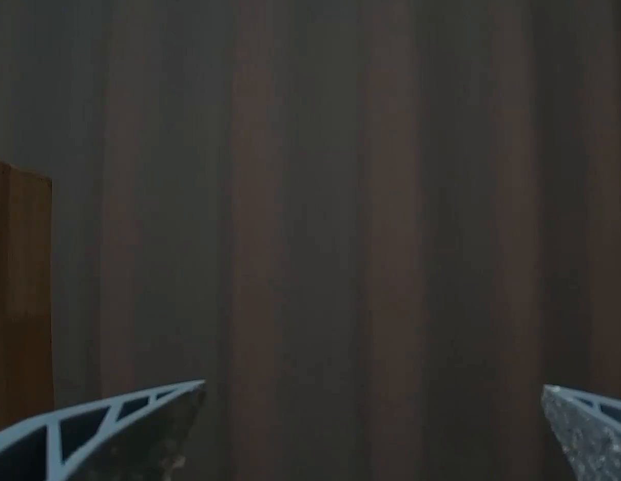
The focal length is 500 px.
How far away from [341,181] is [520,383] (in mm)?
462

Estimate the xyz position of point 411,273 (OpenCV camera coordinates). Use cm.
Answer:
(16.6, 5.4, 83.0)

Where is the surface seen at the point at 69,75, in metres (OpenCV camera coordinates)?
(-0.443, -0.300, 0.913)

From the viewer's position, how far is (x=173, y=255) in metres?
0.866

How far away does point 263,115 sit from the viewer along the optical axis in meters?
0.867

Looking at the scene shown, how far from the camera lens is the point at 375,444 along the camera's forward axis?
809mm

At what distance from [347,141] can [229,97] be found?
22.0cm

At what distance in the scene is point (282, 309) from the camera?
83.8 cm

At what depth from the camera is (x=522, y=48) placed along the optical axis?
85.2cm

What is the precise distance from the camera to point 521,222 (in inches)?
32.48

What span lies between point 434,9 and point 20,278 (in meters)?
0.814

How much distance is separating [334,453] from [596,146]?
708 millimetres

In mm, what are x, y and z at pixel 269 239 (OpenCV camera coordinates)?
(-72, -2, 848)

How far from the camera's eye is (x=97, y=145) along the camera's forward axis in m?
0.903

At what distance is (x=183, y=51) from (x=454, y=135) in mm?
503

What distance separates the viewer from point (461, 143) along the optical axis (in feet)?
2.786

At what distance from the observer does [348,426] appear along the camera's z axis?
81.8 centimetres

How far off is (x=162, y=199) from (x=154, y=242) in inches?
2.99
